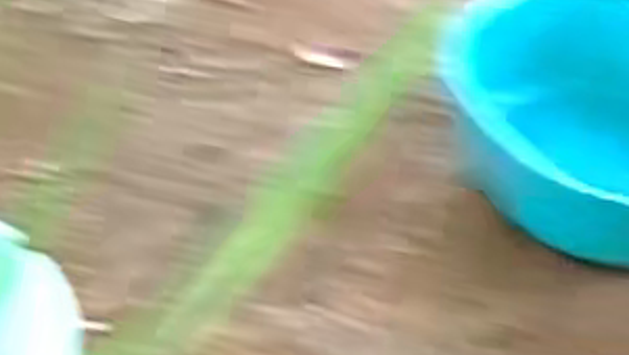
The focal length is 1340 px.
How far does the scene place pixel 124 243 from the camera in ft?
3.681

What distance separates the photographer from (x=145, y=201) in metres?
1.149

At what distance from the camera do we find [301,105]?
1266mm

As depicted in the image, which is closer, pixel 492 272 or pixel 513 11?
pixel 492 272

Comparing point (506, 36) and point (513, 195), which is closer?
point (513, 195)

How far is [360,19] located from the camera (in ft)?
4.813

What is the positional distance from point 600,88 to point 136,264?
461 millimetres

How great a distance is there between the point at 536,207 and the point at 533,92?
142 mm

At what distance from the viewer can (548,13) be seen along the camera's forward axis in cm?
129.0

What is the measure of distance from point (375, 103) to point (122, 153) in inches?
9.64

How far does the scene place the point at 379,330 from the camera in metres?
1.079

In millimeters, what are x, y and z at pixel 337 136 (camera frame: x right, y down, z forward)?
(21, -37, 1227)

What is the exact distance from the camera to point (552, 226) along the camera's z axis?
1.145 metres

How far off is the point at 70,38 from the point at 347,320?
0.463 metres

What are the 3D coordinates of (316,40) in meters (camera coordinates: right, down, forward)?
(0.002, -0.148, 1.436)

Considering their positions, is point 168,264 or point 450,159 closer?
point 168,264

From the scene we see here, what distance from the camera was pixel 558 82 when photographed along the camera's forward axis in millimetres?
1251

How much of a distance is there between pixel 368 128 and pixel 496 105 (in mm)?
119

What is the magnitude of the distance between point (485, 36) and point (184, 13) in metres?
0.346

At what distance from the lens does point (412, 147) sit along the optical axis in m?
1.270

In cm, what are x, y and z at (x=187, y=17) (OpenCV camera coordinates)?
(-13.7, -17.2, 142.9)
